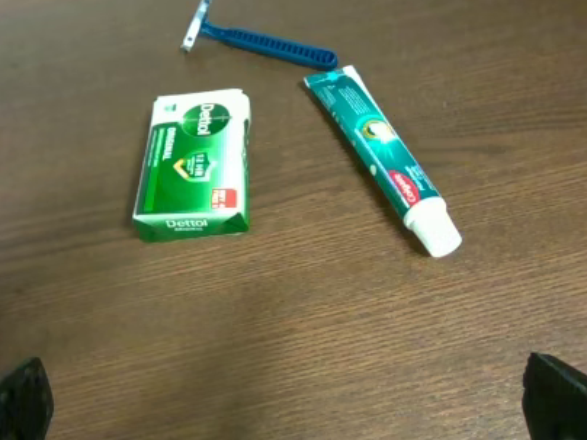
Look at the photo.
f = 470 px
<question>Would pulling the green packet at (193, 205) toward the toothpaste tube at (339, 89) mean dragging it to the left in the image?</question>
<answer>no</answer>
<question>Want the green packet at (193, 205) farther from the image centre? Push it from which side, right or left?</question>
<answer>right</answer>
